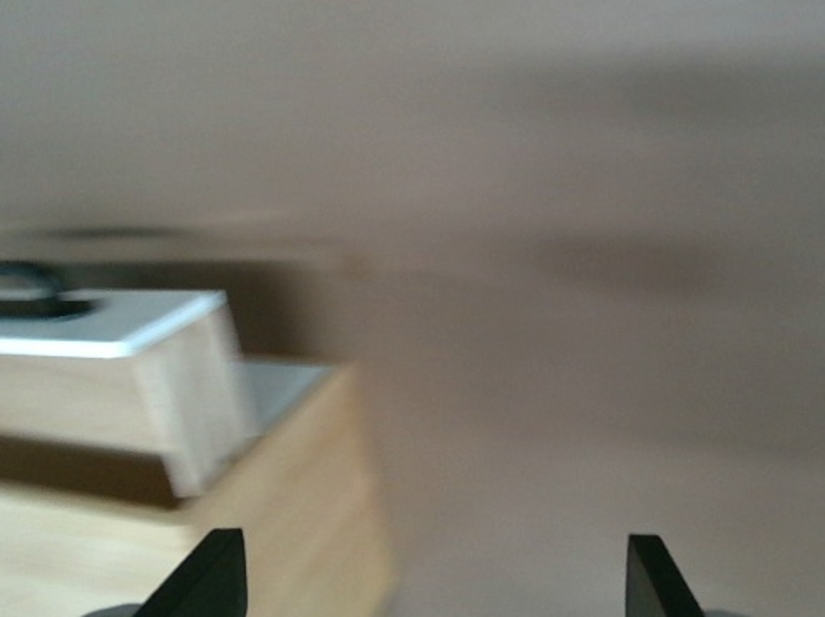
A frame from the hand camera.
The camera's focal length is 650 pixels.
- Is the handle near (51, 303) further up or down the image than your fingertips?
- up
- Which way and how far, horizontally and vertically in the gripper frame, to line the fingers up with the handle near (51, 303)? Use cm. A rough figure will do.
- 25 cm to the left, 4 cm up
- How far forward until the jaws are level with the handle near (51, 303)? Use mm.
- 235 mm
